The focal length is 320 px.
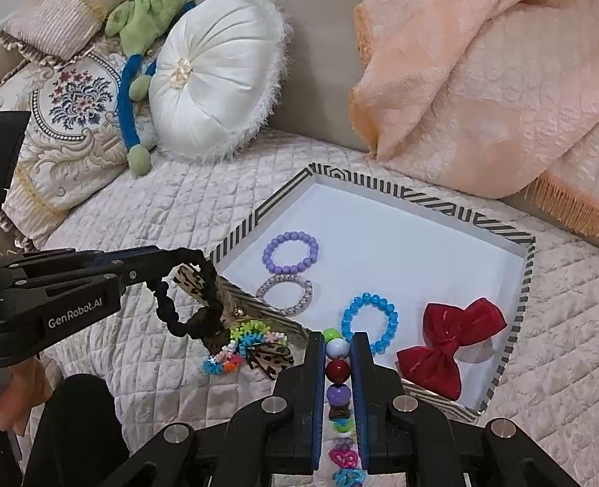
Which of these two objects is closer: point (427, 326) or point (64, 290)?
point (64, 290)

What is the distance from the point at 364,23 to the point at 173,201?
44.5cm

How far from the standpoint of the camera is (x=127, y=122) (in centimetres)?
65.4

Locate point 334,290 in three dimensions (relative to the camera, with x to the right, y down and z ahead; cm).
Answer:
(3.8, 5.1, 33.8)

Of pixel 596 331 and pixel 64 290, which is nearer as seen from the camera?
pixel 64 290

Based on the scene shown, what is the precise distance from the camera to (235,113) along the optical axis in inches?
20.73

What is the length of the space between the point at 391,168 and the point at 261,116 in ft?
0.791

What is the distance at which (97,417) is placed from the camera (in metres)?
0.269

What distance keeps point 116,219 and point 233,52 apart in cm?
37.6

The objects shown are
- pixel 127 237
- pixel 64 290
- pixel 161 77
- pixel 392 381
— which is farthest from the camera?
pixel 161 77

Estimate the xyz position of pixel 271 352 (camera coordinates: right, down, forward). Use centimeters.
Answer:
(-2.7, 9.9, 27.9)

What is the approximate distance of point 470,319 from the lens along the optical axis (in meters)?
0.252

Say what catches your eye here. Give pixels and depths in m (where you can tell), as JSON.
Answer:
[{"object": "leopard bow", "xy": [272, 352], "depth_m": 0.279}, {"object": "multicolour bead bracelet", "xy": [338, 368]}, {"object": "small bright bead bracelet", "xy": [241, 345]}]

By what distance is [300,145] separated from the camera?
61.0 centimetres

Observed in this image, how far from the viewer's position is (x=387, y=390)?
0.258ft

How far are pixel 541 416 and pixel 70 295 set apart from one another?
357 mm

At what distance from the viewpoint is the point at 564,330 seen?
0.797ft

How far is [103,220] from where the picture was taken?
0.551 meters
